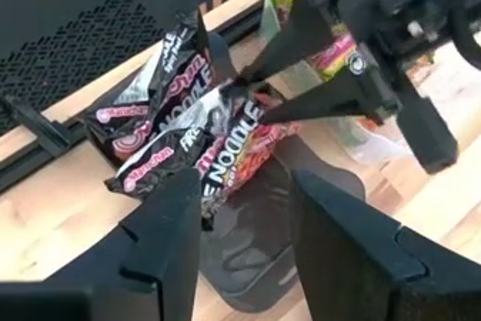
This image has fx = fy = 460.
If I wanted my jaws lined up with the dark Maruchan noodle packet at (x=126, y=120), how far would I slide sideways? In mm, please. Positive means right.
=> -66
